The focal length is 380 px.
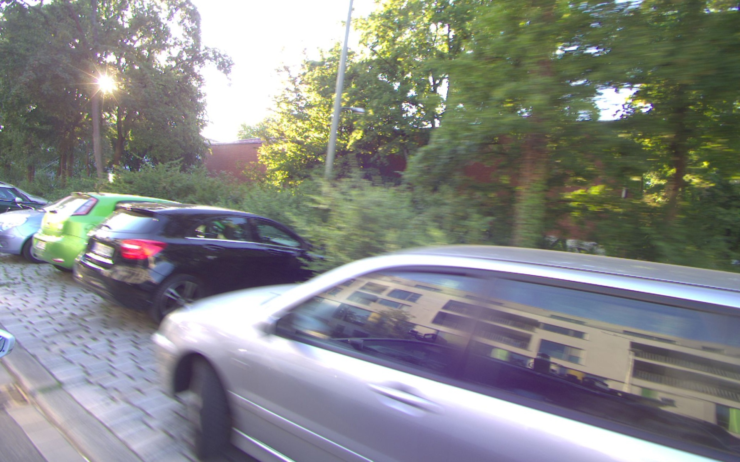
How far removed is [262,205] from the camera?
387 inches

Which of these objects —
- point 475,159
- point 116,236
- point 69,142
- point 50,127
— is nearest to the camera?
point 116,236

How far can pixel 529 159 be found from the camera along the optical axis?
5.14 meters

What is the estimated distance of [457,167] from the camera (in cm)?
616

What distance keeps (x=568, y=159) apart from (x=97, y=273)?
18.9 feet

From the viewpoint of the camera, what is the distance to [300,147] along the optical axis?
2212 cm

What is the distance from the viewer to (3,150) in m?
26.5

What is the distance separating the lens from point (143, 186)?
12.1m

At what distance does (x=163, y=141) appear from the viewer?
1831cm

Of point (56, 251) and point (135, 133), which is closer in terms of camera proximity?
point (56, 251)

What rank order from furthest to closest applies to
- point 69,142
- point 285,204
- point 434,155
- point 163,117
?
point 69,142 → point 163,117 → point 285,204 → point 434,155

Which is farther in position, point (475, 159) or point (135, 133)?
point (135, 133)

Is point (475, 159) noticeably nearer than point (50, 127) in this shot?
Yes

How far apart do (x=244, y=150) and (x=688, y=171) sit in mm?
38293

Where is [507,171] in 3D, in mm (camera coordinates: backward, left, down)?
(-7915, -2818, -1398)

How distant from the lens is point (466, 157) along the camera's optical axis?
590cm

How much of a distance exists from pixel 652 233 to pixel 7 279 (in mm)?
9882

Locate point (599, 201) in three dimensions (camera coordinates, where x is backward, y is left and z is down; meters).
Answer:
(-6.94, -4.17, -0.69)

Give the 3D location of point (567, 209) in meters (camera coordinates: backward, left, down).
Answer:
(-6.57, -3.39, -0.53)

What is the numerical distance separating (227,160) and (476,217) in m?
39.6

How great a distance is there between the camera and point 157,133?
59.7 ft

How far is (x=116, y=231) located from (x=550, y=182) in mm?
6544

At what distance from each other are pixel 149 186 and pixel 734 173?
14.0 m
